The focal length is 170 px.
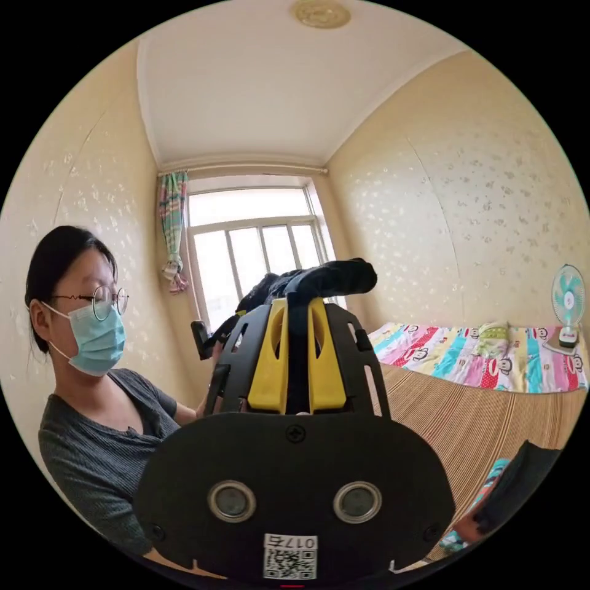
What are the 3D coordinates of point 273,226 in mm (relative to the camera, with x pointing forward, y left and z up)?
(2243, 321, 1037)

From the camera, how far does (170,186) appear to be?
1321 mm

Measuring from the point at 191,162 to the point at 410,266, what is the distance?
2813 mm

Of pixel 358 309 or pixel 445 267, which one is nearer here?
pixel 445 267

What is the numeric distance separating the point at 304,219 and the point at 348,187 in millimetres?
806

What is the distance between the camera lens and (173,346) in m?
1.467

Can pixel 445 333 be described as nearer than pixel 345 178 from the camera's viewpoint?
Yes

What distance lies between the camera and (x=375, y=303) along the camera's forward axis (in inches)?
88.43

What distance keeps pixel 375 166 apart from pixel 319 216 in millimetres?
1084

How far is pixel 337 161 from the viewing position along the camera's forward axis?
2.076 meters

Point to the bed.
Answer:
[492, 405]

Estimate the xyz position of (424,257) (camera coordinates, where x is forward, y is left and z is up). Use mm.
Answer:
(1450, -1326, 447)

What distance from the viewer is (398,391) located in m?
0.864

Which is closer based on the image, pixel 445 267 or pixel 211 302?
pixel 445 267

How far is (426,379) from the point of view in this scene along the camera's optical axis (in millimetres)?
843

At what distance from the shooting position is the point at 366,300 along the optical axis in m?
2.377

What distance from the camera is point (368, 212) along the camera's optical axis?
6.381 feet

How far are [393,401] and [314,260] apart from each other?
6.805ft
